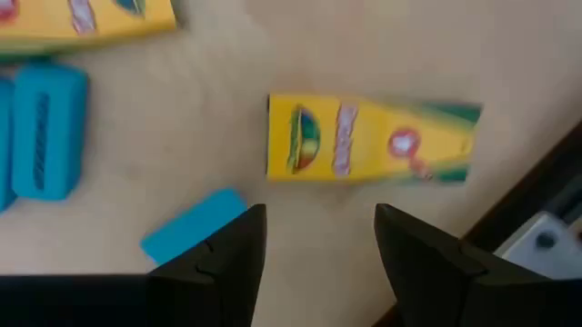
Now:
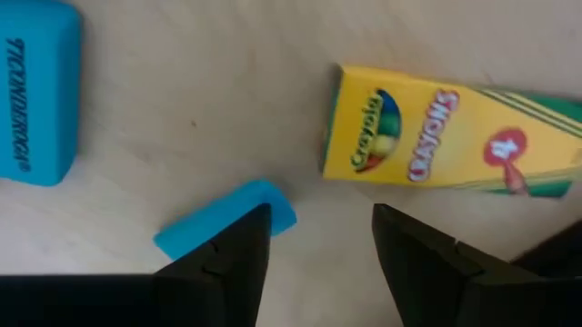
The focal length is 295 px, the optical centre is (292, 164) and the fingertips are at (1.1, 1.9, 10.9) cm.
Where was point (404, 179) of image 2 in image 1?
[331, 174]
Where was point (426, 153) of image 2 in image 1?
[344, 151]
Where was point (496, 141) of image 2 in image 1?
[395, 138]
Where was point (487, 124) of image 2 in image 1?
[386, 125]
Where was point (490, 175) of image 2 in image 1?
[399, 166]
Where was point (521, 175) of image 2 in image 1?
[424, 165]
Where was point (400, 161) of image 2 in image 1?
[325, 159]
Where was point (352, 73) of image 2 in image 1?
[276, 95]
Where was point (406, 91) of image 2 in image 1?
[318, 103]
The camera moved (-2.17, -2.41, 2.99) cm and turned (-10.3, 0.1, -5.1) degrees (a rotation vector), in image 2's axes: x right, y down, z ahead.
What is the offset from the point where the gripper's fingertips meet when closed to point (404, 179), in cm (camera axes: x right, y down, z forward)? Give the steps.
Match in image 1: (331, 174)
Lens distortion: small
Without the rotation = (331, 174) rotated by (10.3, -0.1, 5.1) degrees = (332, 124)
Parallax in x = 332 − 404 = -72 px
Pixels from centre = 332 − 292 = 40 px
Depth = (focal length × move right − pixels from centre × move ahead) ÷ parallax = (295 × (-2.17) − 40 × 2.99) ÷ (-72) = (-640.15 − 119.6) ÷ (-72) = -759.75 ÷ (-72) = 10.6 cm
Right of the camera = (x − centre x) × depth ÷ focal length = (404 − 292) × 10.6 ÷ 295 = 4.0 cm
Down from the camera = (y − centre y) × depth ÷ focal length = (179 − 164) × 10.6 ÷ 295 = 0.5 cm
Offset = (right, down, depth) − fingertips = (4.0, 0.5, 10.6) − (1.1, 1.9, 10.9) = (2.9, -1.4, -0.3) cm
Between the fingers? maybe
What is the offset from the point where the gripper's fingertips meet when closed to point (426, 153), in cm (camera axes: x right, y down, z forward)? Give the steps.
Match in image 1: (344, 151)
Lens distortion: small
Without the rotation = (344, 151) rotated by (10.3, -0.1, 5.1) degrees = (348, 102)
Parallax in x = 348 − 426 = -78 px
Pixels from centre = 348 − 292 = 56 px
Depth = (focal length × move right − pixels from centre × move ahead) ÷ parallax = (295 × (-2.17) − 56 × 2.99) ÷ (-78) = (-640.15 − 167.44) ÷ (-78) = -807.59 ÷ (-78) = 10.4 cm
Right of the camera = (x − centre x) × depth ÷ focal length = (426 − 292) × 10.4 ÷ 295 = 4.7 cm
Down from the camera = (y − centre y) × depth ÷ focal length = (153 − 164) × 10.4 ÷ 295 = -0.4 cm
Offset = (right, down, depth) − fingertips = (4.7, -0.4, 10.4) − (1.1, 1.9, 10.9) = (3.6, -2.3, -0.5) cm
Between the fingers? no
